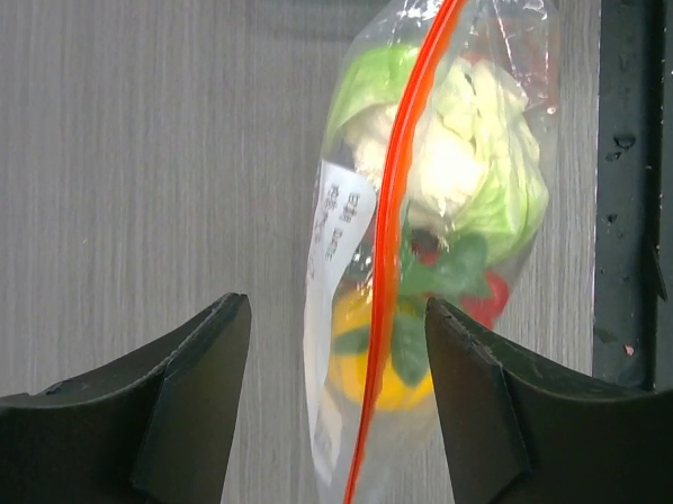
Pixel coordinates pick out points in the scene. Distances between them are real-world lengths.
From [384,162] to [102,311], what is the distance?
33.4 cm

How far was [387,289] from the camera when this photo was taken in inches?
7.37

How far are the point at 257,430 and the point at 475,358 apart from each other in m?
0.327

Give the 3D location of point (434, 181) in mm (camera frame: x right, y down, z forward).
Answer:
(43, -30, 191)

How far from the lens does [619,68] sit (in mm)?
325

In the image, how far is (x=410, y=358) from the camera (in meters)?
0.196

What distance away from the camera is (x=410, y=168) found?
0.618 feet

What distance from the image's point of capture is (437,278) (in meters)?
0.194

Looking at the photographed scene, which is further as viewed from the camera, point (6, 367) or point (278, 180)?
point (6, 367)

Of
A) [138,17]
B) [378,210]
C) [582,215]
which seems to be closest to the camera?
[378,210]

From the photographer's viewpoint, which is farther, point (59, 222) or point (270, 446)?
point (59, 222)

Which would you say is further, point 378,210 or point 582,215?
point 582,215

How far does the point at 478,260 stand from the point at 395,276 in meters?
0.040

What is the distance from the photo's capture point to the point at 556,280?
32.9 centimetres

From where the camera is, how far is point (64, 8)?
419 mm

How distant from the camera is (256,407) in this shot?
1.237 feet

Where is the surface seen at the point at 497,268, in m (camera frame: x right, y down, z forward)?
(0.075, 0.008, 0.203)

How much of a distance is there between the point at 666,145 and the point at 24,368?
1.914 ft

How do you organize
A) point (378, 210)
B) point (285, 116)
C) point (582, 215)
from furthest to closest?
point (285, 116) > point (582, 215) > point (378, 210)

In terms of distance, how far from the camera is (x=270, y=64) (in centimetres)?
37.6

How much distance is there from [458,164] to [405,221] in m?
0.034

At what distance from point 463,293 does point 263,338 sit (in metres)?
0.221

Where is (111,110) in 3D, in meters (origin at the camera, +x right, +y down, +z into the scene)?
(-0.206, -0.130, 0.408)
